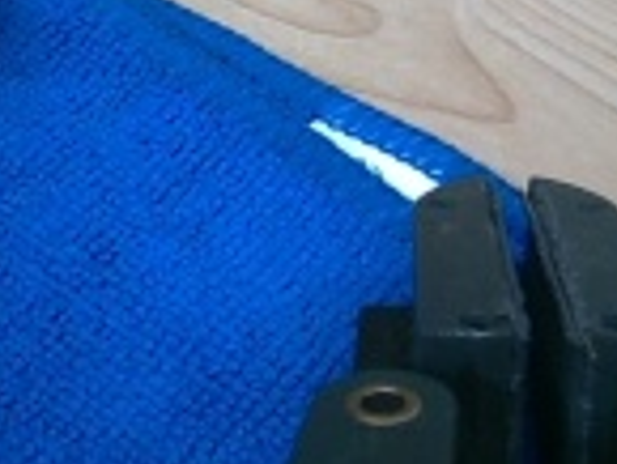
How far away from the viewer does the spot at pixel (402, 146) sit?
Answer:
That's 4.1in.
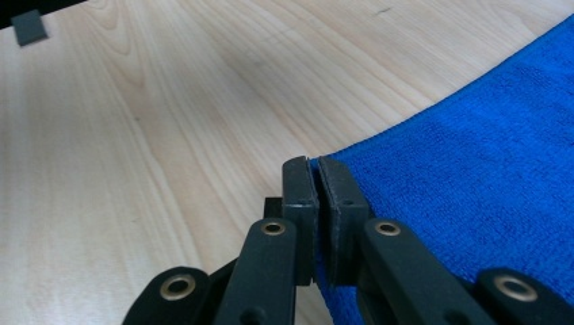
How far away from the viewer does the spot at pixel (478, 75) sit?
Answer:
That's 6.7in.
